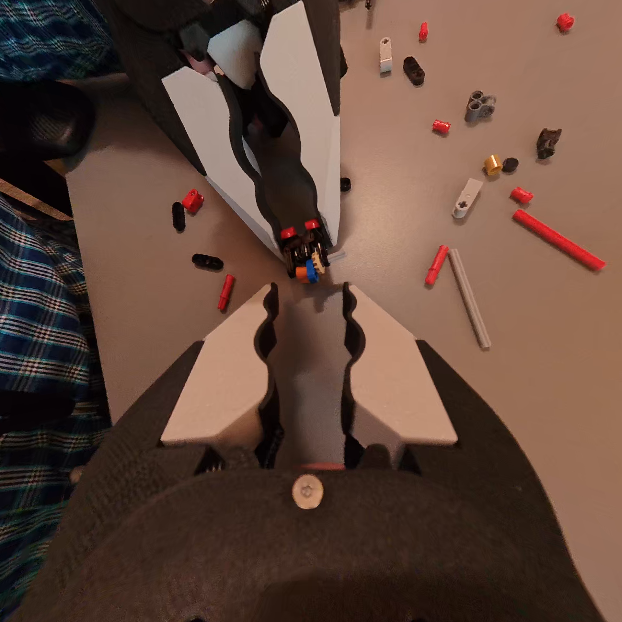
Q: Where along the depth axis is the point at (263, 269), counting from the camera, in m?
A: ~0.174 m
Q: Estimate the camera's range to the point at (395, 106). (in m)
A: ~0.181 m
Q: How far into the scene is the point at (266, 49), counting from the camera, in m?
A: ~0.111 m
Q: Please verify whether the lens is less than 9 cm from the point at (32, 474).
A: nope
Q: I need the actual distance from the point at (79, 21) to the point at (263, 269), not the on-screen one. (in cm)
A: ~23.6 cm
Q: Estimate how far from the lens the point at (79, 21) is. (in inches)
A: ~7.6 in
